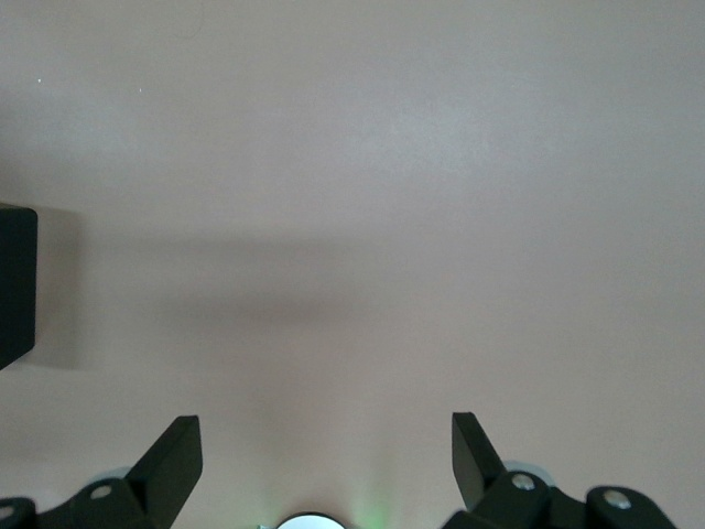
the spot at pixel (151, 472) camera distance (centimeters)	11.4
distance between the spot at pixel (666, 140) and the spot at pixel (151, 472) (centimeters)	71.0
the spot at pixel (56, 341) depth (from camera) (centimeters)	66.1
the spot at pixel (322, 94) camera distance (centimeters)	57.8
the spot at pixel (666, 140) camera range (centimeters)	58.0
